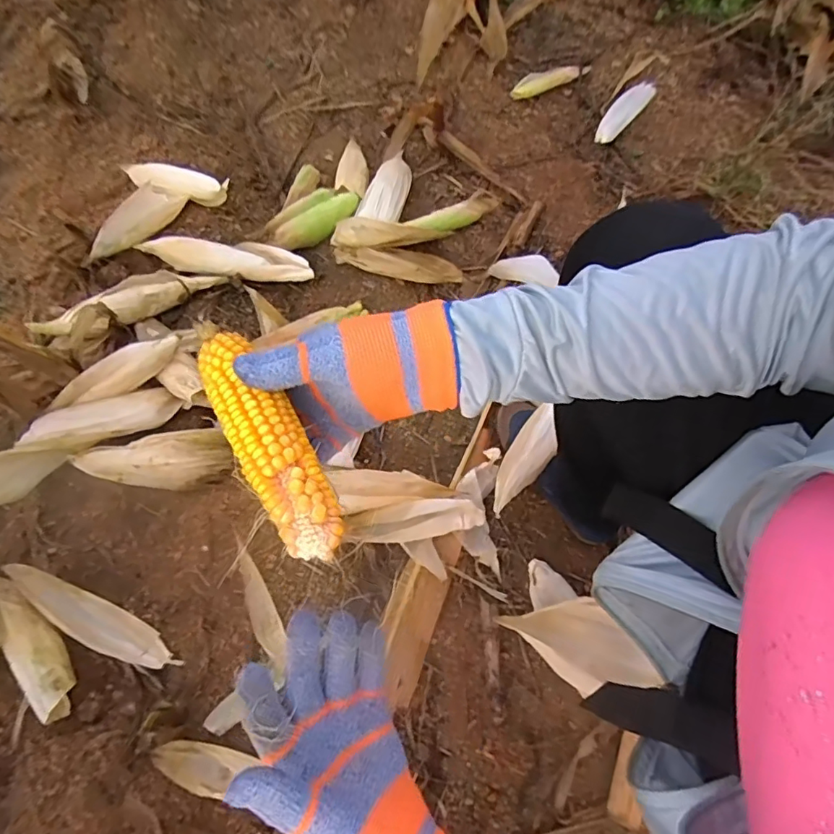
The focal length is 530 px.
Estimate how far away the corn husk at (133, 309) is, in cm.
86.7
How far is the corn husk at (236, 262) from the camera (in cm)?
91.7
